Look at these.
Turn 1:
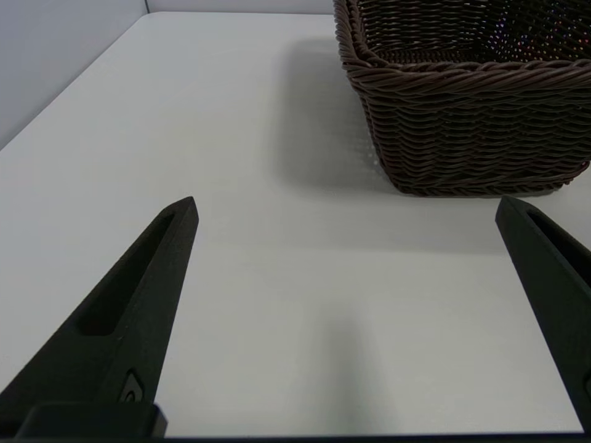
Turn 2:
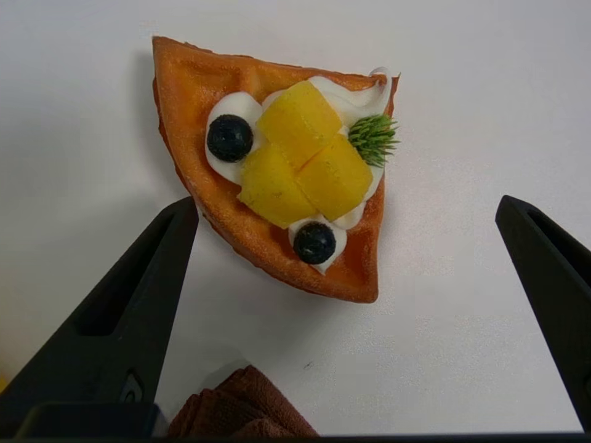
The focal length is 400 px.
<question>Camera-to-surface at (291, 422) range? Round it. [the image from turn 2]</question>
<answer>About 16 cm.</answer>
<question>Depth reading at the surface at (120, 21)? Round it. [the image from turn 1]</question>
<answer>About 53 cm.</answer>
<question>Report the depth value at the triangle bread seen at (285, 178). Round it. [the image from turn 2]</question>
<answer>About 11 cm.</answer>
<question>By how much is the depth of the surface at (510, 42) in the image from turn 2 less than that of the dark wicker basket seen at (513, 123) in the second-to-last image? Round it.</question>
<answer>4 cm.</answer>
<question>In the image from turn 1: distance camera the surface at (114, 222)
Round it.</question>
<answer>About 27 cm.</answer>
